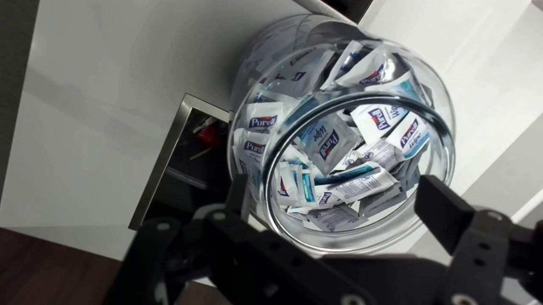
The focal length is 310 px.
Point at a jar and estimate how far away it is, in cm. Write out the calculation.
Location: (321, 71)
Edge pixels: (230, 128), (453, 145)
Size in the image = √((453 - 230)² + (145 - 128)²) = 224 px
Real size ≈ 18.6 cm
Depth = focal length · real size / size in the image = 310 · 18.6 / 224 = 25.7 cm
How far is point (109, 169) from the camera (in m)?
0.504
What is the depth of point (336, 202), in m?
0.368
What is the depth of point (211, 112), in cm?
47.1
